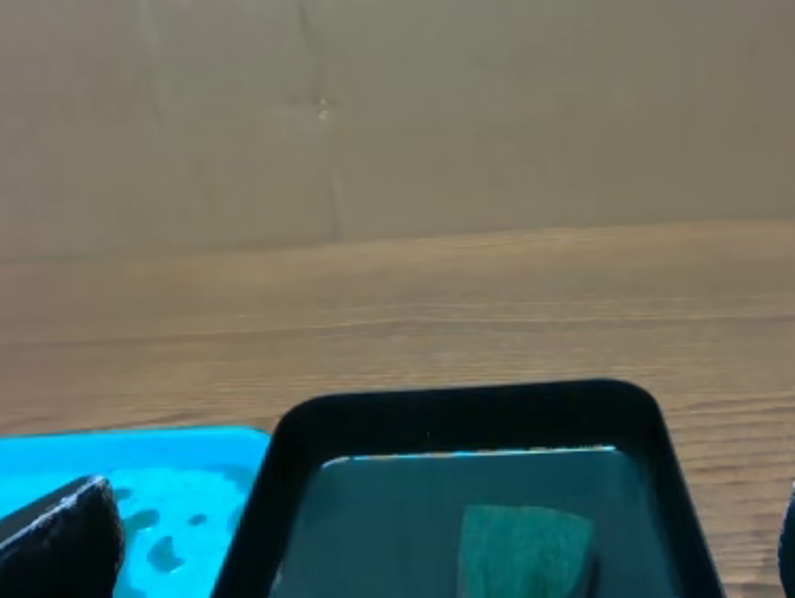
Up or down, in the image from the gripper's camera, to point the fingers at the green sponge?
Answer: Down.
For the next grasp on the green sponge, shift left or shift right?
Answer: Right.
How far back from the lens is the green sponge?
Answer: 0.285 m.
